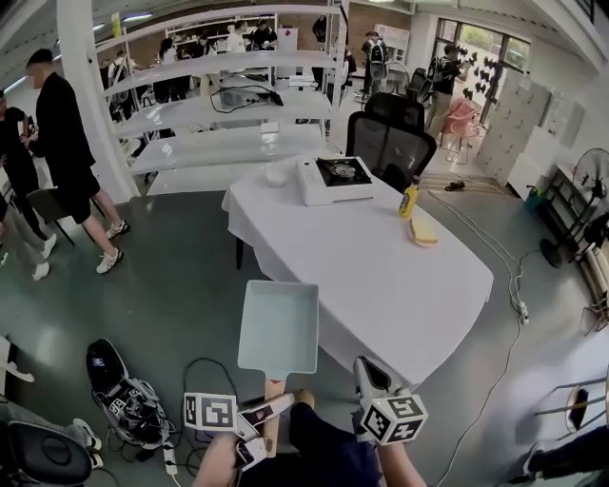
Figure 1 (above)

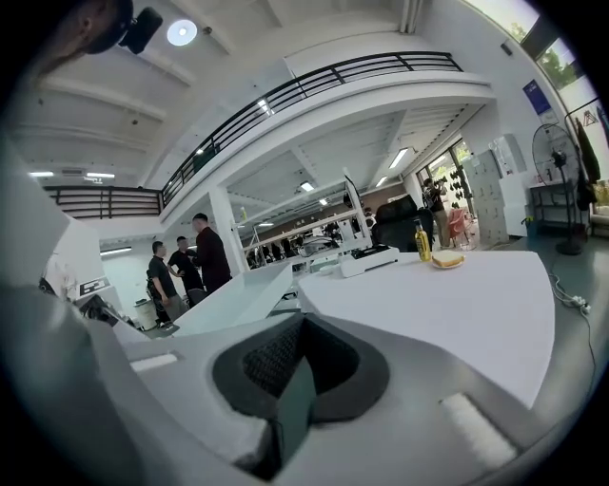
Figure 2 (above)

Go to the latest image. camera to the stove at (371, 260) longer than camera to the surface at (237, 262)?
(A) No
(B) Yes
(A)
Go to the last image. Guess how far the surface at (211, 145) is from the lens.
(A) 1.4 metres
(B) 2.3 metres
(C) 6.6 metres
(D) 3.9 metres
(B)
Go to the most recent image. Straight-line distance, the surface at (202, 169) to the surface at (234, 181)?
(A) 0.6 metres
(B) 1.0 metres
(A)
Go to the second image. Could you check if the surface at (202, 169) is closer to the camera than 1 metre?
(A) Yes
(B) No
(B)
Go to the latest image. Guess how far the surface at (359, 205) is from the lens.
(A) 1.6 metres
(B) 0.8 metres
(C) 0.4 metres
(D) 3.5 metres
(A)
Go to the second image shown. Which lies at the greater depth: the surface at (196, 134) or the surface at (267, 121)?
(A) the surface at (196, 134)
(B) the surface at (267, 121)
(A)
